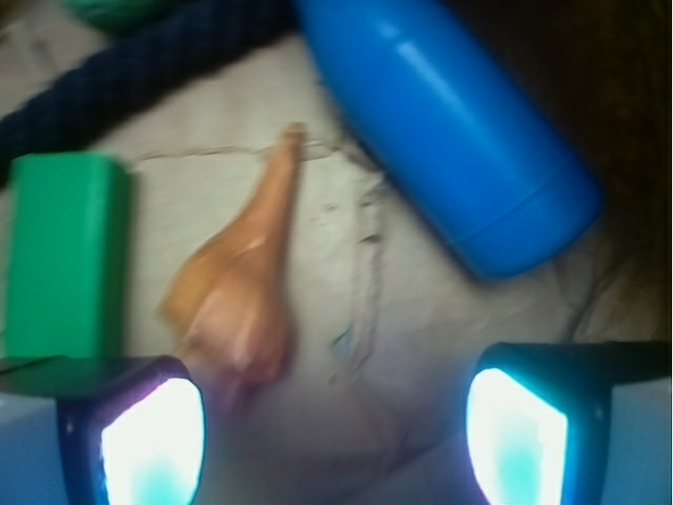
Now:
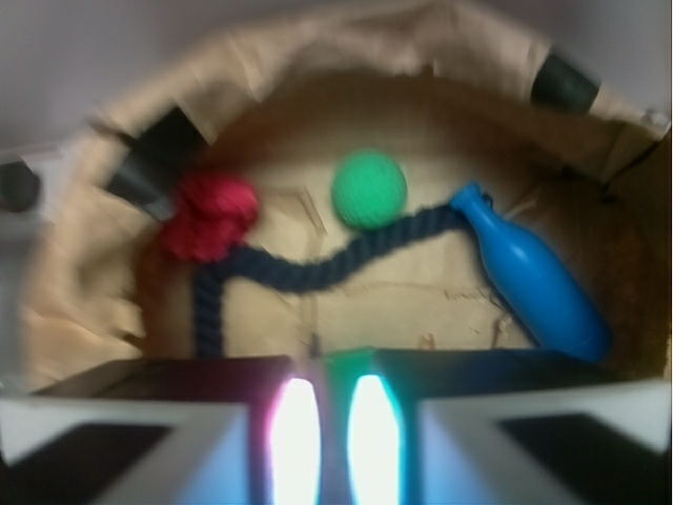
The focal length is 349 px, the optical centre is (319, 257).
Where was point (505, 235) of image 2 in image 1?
out of view
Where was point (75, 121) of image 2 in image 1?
out of view
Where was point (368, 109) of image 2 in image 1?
out of view
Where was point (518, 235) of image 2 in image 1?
out of view
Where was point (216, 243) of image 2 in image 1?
out of view
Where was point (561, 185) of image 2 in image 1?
out of view
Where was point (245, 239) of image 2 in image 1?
out of view
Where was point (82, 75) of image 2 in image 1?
out of view
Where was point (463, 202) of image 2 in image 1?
out of view
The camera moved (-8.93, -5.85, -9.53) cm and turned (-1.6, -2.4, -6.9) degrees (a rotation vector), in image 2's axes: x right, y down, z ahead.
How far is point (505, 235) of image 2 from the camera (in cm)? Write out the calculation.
Match in image 1: out of view, so can't triangulate
Estimated depth ≈ 17.6 cm
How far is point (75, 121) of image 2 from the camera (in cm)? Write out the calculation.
Match in image 1: out of view, so can't triangulate
Estimated depth ≈ 22.3 cm
